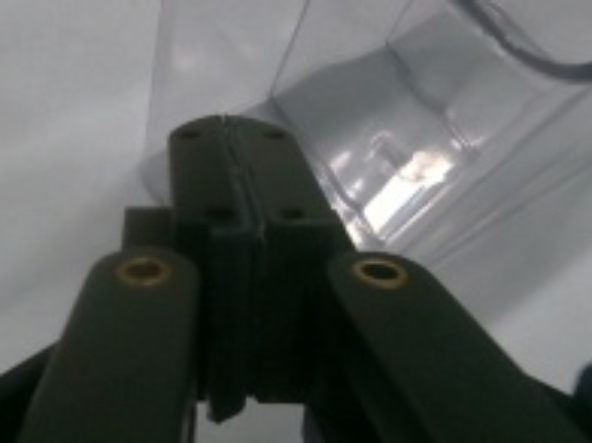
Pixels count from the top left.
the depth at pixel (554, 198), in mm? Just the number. 190
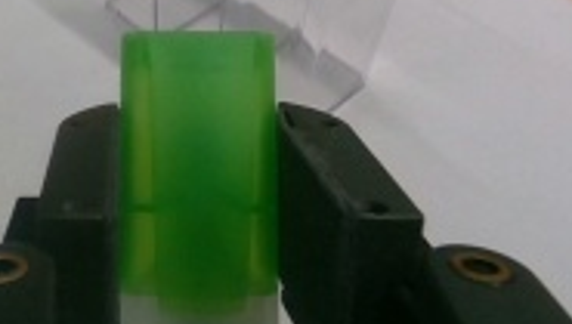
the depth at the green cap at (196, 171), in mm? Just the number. 84
